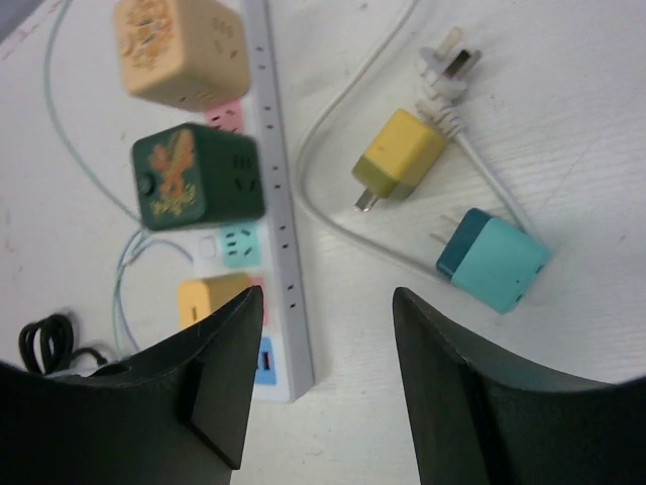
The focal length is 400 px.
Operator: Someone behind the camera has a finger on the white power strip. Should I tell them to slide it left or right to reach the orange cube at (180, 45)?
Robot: left
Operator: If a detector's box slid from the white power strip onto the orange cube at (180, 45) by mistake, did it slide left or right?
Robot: left
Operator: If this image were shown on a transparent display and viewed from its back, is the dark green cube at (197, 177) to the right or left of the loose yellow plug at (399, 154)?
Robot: right
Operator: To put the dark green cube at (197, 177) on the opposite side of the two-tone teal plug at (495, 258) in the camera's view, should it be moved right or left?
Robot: right
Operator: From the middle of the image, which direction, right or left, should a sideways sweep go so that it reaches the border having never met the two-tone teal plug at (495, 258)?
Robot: left
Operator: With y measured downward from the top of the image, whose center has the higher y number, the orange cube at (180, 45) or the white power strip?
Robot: the white power strip
